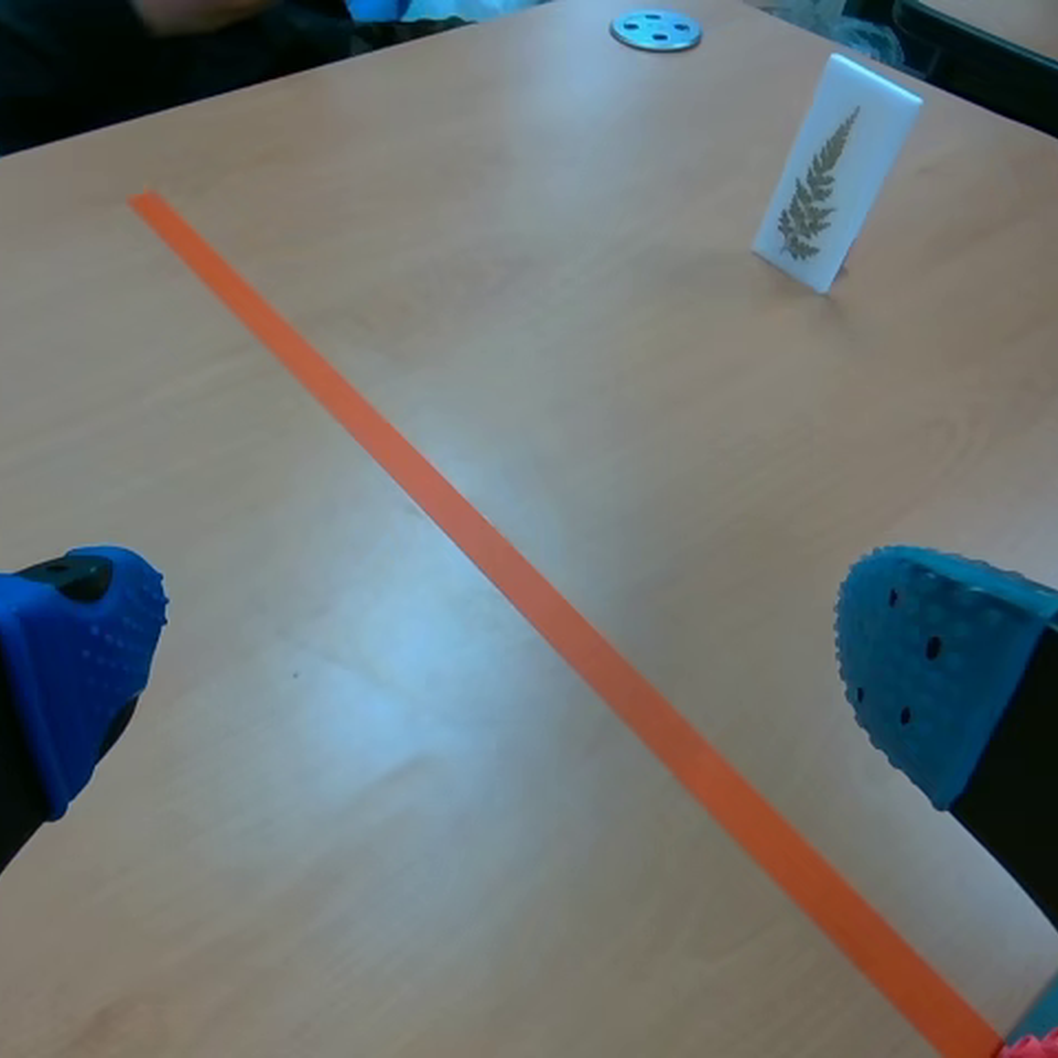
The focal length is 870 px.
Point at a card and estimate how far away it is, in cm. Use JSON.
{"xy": [834, 175], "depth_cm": 46.8}
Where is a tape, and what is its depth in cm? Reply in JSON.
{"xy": [536, 594], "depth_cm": 36.8}
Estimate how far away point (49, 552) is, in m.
0.373
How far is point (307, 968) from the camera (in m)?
0.277
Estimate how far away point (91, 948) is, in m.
0.279
